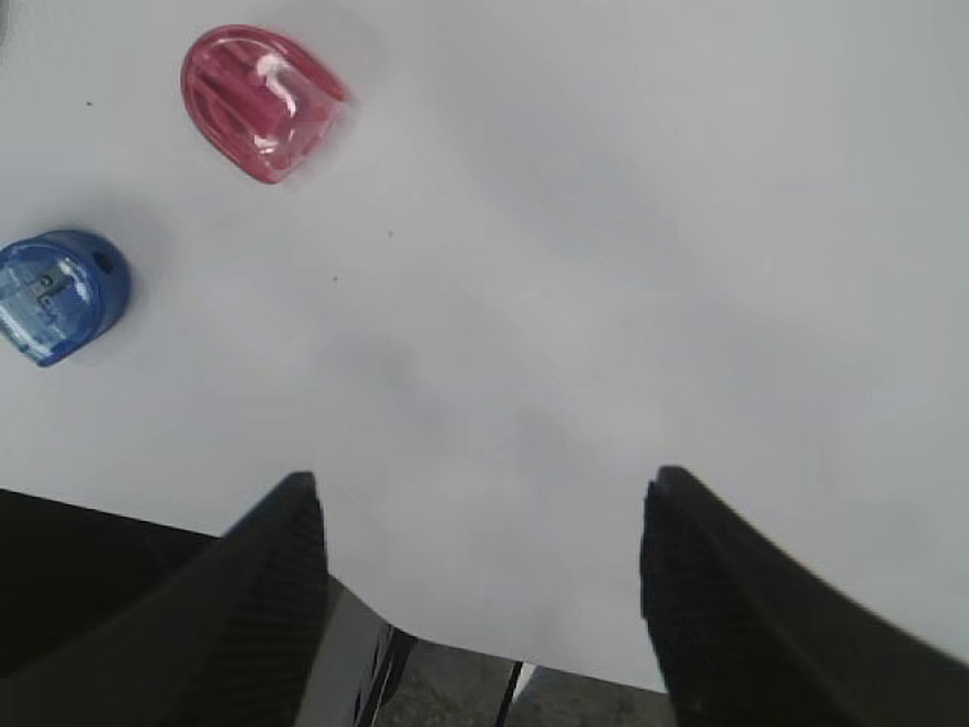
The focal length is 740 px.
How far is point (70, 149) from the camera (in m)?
0.23
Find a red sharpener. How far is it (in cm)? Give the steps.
Position in the image: (259, 102)
Opposite edges: (213, 144), (300, 45)
Size in the image = √((300 - 213)² + (144 - 45)²) = 132 px
Real size ≈ 3.7 cm
Depth = focal length · real size / size in the image = 740 · 3.7 / 132 = 20.7 cm
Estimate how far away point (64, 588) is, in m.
0.28
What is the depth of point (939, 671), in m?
0.07
